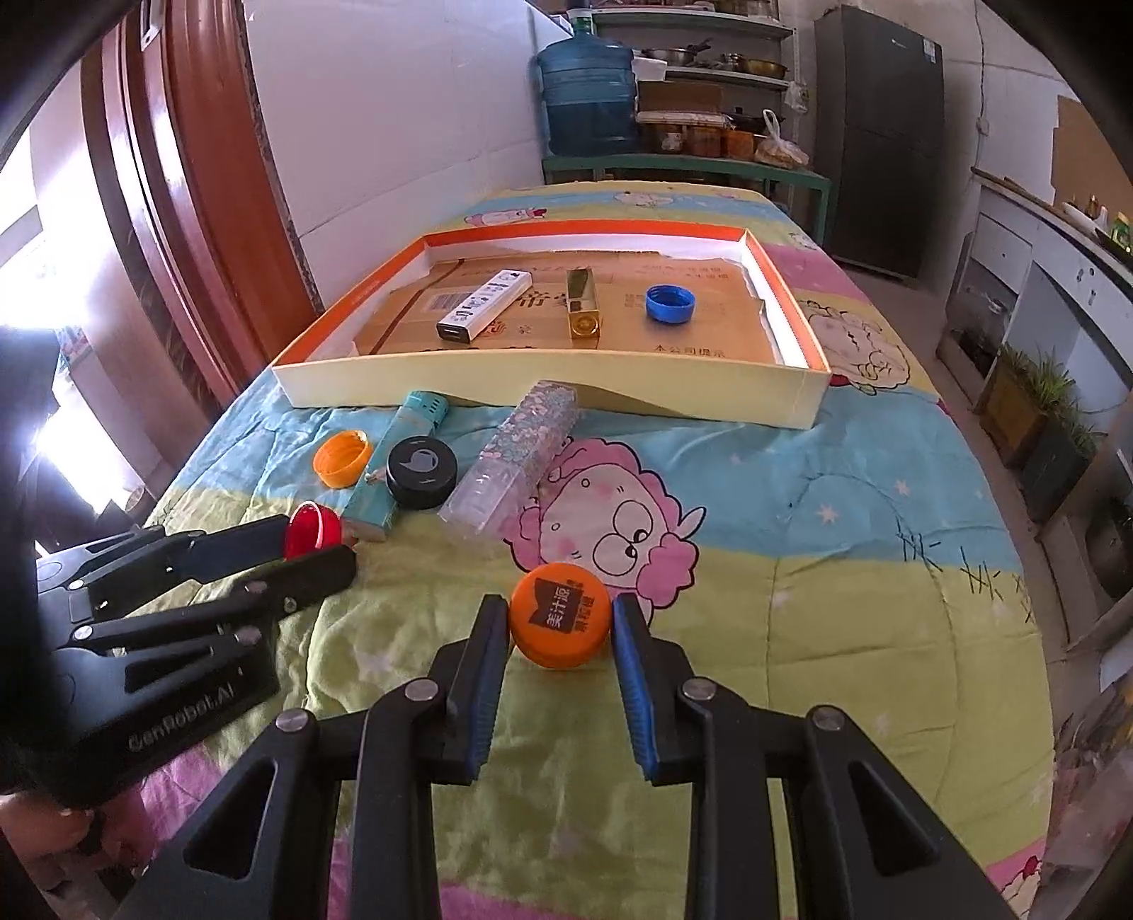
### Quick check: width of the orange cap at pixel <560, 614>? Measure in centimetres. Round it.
~3 cm

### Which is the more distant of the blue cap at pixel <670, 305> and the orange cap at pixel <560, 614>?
the blue cap

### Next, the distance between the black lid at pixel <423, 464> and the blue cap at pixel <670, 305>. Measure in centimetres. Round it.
~19 cm

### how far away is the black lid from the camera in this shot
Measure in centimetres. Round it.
~17 cm

